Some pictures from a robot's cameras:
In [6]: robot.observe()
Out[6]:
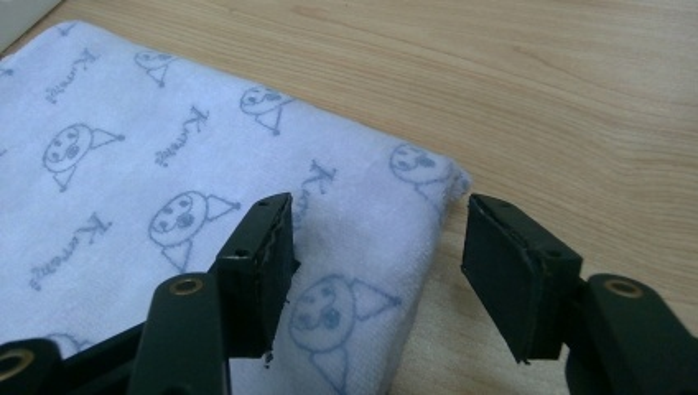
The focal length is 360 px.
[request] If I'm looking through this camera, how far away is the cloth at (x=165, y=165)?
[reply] 12.3 cm
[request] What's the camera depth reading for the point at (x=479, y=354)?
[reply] 10.6 cm
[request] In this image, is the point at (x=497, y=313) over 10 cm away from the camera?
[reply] no
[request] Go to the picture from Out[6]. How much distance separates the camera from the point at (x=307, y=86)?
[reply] 16.5 cm
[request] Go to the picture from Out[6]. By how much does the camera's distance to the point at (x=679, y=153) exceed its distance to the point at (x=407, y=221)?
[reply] 3.5 cm
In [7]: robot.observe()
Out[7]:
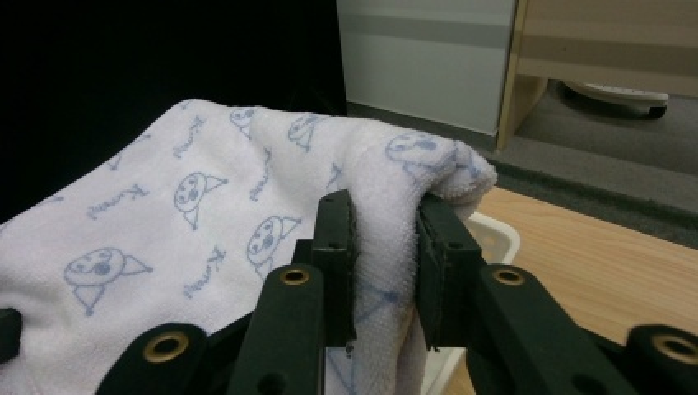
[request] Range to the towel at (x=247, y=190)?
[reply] 16.1 cm
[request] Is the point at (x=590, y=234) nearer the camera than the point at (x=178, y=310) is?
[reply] no
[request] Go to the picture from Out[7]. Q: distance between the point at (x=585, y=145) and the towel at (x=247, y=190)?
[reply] 153.3 cm
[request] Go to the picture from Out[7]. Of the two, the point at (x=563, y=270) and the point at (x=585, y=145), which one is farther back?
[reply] the point at (x=585, y=145)
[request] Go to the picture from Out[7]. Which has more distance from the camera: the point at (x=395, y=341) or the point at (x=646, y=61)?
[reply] the point at (x=646, y=61)
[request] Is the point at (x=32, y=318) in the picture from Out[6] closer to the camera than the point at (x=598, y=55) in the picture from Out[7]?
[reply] yes
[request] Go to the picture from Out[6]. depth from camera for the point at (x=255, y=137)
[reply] 11.9 cm
